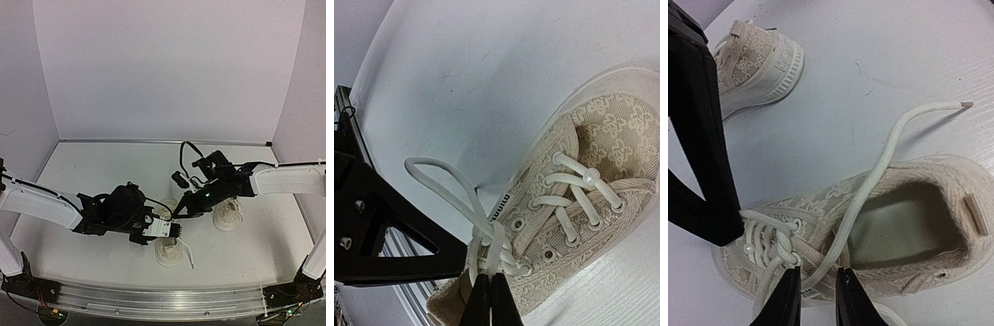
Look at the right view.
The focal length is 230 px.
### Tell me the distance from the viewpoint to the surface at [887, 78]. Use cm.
18.7 centimeters.

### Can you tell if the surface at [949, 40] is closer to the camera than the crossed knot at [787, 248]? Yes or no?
No.

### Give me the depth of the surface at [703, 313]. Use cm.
27.2 centimeters.

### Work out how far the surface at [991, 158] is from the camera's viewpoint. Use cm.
13.4 centimeters.

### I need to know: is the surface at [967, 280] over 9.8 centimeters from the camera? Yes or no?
Yes.

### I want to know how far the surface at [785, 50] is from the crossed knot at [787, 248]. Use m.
0.193 meters.

